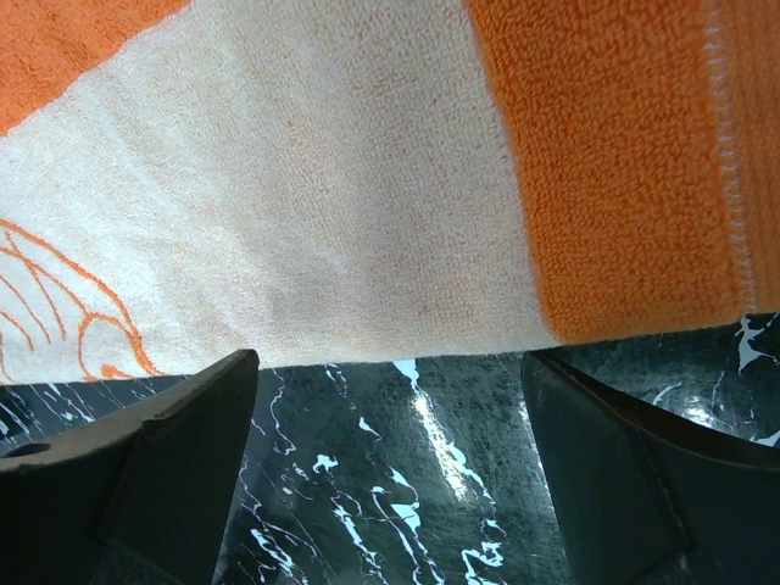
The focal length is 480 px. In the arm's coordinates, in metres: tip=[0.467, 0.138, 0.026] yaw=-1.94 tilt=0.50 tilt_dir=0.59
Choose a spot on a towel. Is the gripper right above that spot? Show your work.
Towel: at (305, 182)
Where the gripper would land: (406, 334)
Gap right in the image ≈ -0.032 m
Gap up in the image ≈ 0.049 m
Image right, in the arm's axes = (cos(yaw), sin(yaw)) = (cos(-1.94), sin(-1.94)) = (-0.361, -0.933)
Image up, in the arm's axes = (-sin(yaw), cos(yaw)) = (0.933, -0.361)
Move = gap right * image right + gap up * image up = -0.032 * (-0.361, -0.933) + 0.049 * (0.933, -0.361) = (0.057, 0.012) m
Goal = tip + move = (0.467, 0.138) + (0.057, 0.012) = (0.524, 0.150) m
Distance to move = sqrt(0.057^2 + 0.012^2) = 0.058 m
Lined up (within 0.02 m)? 0.058 >= 0.02, so no
